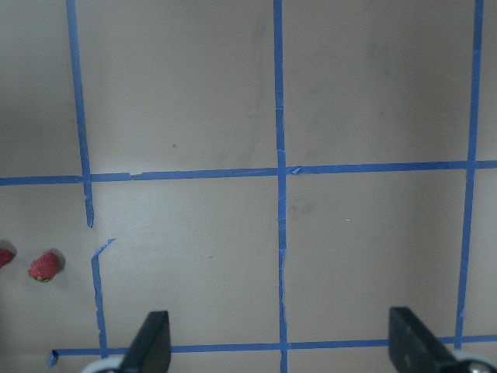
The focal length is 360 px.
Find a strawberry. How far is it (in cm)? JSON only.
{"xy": [45, 267], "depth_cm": 44.3}
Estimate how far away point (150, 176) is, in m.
0.451
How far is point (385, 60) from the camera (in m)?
0.429
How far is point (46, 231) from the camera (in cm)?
46.2
